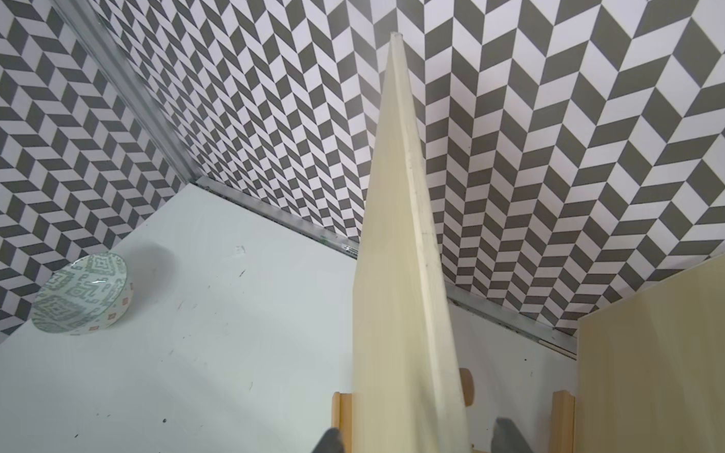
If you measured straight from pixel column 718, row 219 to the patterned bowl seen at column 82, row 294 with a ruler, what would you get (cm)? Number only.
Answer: 74.6
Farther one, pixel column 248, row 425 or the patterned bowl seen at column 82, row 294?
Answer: patterned bowl seen at column 82, row 294
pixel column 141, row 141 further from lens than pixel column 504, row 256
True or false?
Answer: True.
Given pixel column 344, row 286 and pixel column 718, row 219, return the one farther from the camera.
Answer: pixel column 344, row 286
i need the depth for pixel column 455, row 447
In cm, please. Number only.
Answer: 7.0
